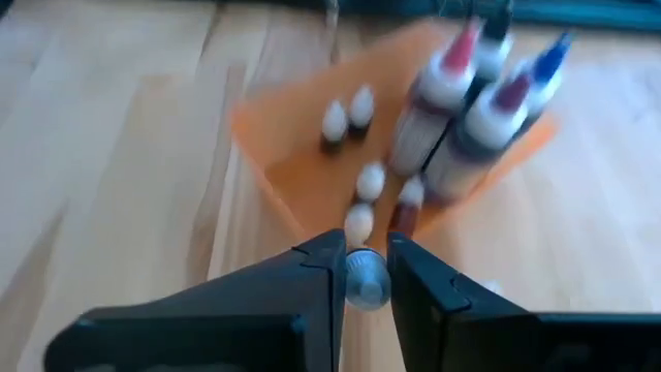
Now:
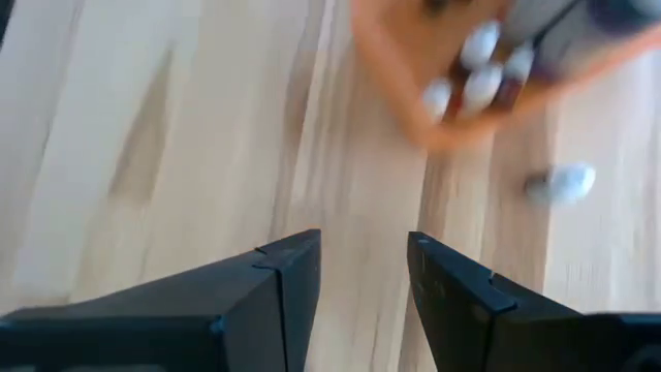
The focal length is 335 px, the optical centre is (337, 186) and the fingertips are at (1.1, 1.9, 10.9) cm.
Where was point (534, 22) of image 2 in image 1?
[413, 159]
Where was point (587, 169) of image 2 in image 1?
[496, 280]
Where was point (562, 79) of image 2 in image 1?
[449, 202]
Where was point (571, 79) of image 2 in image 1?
[456, 201]
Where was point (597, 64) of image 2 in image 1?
[472, 188]
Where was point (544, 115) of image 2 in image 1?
[445, 234]
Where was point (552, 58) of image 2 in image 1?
[435, 186]
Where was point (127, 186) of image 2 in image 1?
out of view
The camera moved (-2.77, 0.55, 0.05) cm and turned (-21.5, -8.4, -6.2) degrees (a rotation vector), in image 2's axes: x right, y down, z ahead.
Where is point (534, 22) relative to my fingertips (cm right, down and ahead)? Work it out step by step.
Same point in image 1: (413, 159)
Lens distortion: small
Corrected for the turn = (413, 159) rotated by (21.5, 8.4, 6.2) degrees = (489, 30)
Disparity in x = 489 − 534 = -45 px
Pixels from centre = 489 − 337 = 152 px
Depth = (focal length × move right − pixels from centre × move ahead) ÷ disparity = (335 × (-2.77) − 152 × 0.05) ÷ (-45) = (-927.95 − 7.6) ÷ (-45) = -935.55 ÷ (-45) = 20.8 cm
Right of the camera ≈ 12.4 cm
Down from the camera ≈ -10.3 cm
Offset = (right, down, depth) − fingertips = (12.4, -10.3, 20.8) − (1.1, 1.9, 10.9) = (11.3, -12.2, 9.9) cm
Between the fingers? no
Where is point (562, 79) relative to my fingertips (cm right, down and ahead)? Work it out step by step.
Same point in image 1: (449, 202)
Lens distortion: small
Corrected for the turn = (449, 202) rotated by (21.5, 8.4, 6.2) degrees = (519, 86)
Disparity in x = 519 − 562 = -43 px
Pixels from centre = 519 − 337 = 182 px
Depth = (focal length × move right − pixels from centre × move ahead) ÷ disparity = (335 × (-2.77) − 182 × 0.05) ÷ (-43) = (-927.95 − 9.1) ÷ (-43) = -937.05 ÷ (-43) = 21.8 cm
Right of the camera ≈ 14.8 cm
Down from the camera ≈ -7.1 cm
Offset = (right, down, depth) − fingertips = (14.8, -7.1, 21.8) − (1.1, 1.9, 10.9) = (13.7, -9.0, 10.9) cm
Between the fingers? no
